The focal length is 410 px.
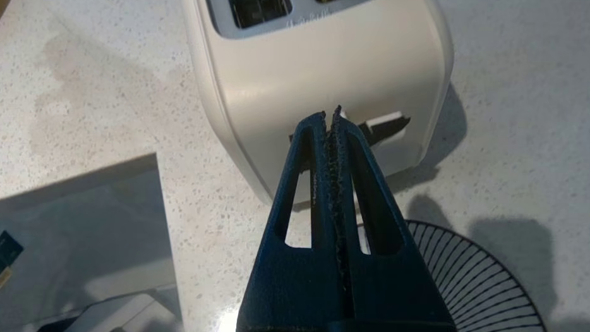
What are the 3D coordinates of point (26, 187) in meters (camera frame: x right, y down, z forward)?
(-0.247, 0.020, 0.371)

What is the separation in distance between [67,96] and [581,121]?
1.522 feet

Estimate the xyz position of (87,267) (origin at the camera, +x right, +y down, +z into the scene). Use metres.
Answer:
(-0.620, 0.304, 1.219)

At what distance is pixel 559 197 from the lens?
318mm

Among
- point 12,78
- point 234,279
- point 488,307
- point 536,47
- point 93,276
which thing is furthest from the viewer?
point 93,276

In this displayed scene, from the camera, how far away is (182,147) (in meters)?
0.365

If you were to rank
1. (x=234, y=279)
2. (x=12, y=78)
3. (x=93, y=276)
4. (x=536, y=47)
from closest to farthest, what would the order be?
(x=234, y=279)
(x=536, y=47)
(x=12, y=78)
(x=93, y=276)

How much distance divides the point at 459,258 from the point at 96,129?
33.3 cm

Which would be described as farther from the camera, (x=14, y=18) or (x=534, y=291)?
(x=14, y=18)

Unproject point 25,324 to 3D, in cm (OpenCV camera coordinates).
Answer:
(-78.5, 46.0, 118.8)

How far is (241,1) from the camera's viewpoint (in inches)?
8.45

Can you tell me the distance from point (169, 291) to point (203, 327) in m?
0.834

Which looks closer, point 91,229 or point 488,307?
point 488,307

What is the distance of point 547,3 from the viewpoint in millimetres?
370

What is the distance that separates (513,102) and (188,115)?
28.4 cm

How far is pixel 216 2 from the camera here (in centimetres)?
21.1

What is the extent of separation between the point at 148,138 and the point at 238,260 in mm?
141

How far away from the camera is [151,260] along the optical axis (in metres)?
1.200

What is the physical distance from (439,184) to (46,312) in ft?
4.176

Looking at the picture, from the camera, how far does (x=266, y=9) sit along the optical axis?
211 mm

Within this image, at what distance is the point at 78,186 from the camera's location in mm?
387

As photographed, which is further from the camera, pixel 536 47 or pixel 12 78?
pixel 12 78

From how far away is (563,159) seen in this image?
1.070 ft
